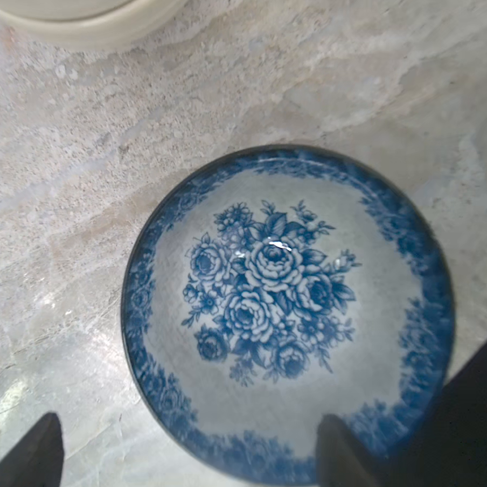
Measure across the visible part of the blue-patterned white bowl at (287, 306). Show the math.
True size ≈ 11.8 cm
Edge pixels: (132, 372), (442, 253)
Apparent size = √((442 - 132)² + (372 - 253)²) = 332 px
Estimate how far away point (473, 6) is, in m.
0.166
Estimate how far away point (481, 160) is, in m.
0.169
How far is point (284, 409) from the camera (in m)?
0.160
